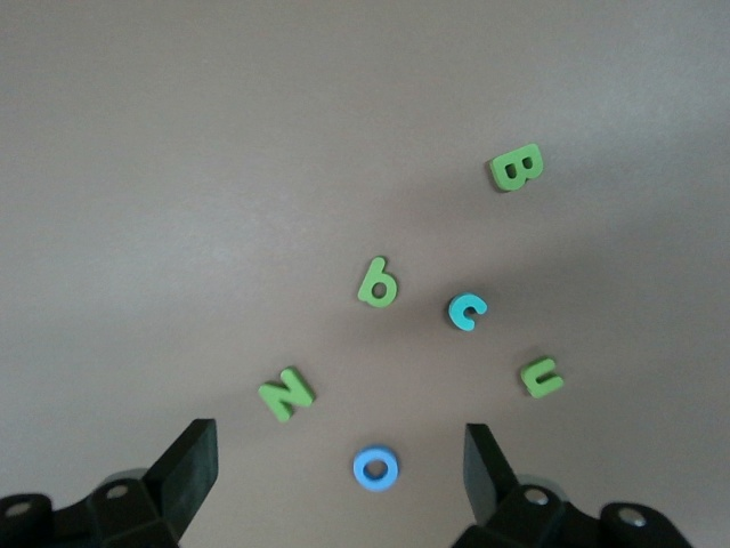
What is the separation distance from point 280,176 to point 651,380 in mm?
305

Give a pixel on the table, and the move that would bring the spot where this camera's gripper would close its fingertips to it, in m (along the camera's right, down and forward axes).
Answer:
(171, 170), offset (-0.127, -0.137, 0.142)

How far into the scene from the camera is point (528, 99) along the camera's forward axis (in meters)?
0.295

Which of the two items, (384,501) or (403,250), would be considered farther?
(384,501)

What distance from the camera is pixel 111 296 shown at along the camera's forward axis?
319 millimetres

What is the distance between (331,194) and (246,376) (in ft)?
0.480

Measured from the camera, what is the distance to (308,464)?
0.335 metres

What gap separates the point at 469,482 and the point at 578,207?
0.229 metres

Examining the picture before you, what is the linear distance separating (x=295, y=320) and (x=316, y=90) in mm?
159

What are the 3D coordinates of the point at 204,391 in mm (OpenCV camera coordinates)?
(-122, 83, 328)

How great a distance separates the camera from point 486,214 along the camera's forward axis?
0.306m

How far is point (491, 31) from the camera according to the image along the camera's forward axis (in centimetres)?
28.9

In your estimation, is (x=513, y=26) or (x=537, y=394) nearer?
(x=513, y=26)

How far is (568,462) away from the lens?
0.330 m

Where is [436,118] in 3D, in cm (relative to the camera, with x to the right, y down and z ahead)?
(4.6, -10.9, 29.8)

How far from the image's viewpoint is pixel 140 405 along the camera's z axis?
330 mm

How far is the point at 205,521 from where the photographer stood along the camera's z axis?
0.343 metres
